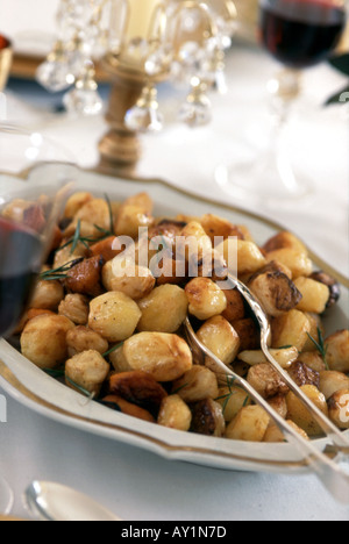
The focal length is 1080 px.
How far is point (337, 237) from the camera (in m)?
1.289
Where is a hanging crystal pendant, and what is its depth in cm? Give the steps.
Pixel: (84, 94)
Endpoints: (80, 114), (90, 61)
Span in the image = √((90 − 80)² + (114 − 61)²) = 54 px
Real span ≈ 6.1 cm
Distance from the camera = focal length × real span / span in the image = 1080 × 6.1 / 54 = 122.0 cm
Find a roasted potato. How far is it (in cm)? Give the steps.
Pixel: (158, 355)
Endpoints: (122, 348), (192, 363)
Span in the image = √((192 − 122)² + (363 − 348)²) = 72 px
Real span ≈ 5.3 cm
Distance from the camera = focal length × real span / span in the image = 1080 × 5.3 / 72 = 79.5 cm
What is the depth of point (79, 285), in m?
0.880
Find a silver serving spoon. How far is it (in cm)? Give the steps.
Pixel: (63, 503)
Endpoints: (25, 494), (120, 519)
Span in the image = √((120 − 25)² + (519 − 494)²) = 98 px
Real span ≈ 6.9 cm
Distance from the camera = focal length × real span / span in the image = 1080 × 6.9 / 98 = 76.0 cm
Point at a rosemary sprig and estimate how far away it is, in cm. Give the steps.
Pixel: (59, 271)
Endpoints: (42, 279), (83, 259)
Span in the image = √((83 − 42)² + (279 − 259)²) = 46 px
Real span ≈ 3.8 cm
Distance from the camera = focal length × real span / span in the image = 1080 × 3.8 / 46 = 89.2 cm
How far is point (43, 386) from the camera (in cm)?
78.8
